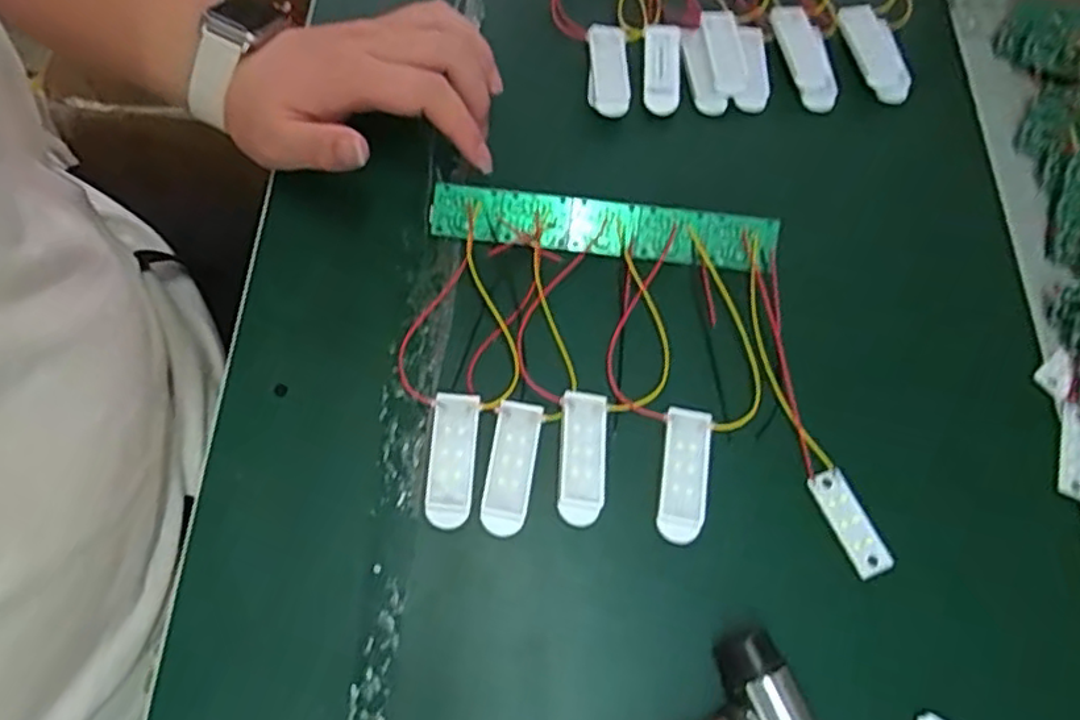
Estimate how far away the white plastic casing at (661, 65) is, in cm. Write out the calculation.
Edges: (661, 24), (661, 118)
True size ≈ 5.4 cm
Apparent size = 118 − 24 = 94 px
Focal length ≈ 770 px
Depth = focal length × true size / apparent size = 770 × 5.4 / 94 = 44.2 cm
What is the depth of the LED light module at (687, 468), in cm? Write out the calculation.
Edges: (691, 410), (678, 546)
True size ≈ 6.1 cm
Apparent size = √((691 − 678)² + (546 − 410)²) = 137 px
Depth = focal length × true size / apparent size = 770 × 6.1 / 137 = 34.3 cm
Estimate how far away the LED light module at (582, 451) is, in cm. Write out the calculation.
Edges: (586, 393), (579, 528)
True size ≈ 6.1 cm
Apparent size = √((586 − 579)² + (528 − 393)²) = 135 px
Depth = focal length × true size / apparent size = 770 × 6.1 / 135 = 34.8 cm
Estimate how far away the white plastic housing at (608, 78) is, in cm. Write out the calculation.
Edges: (607, 25), (609, 119)
True size ≈ 5.4 cm
Apparent size = √((609 − 607)² + (119 − 25)²) = 94 px
Depth = focal length × true size / apparent size = 770 × 5.4 / 94 = 44.2 cm
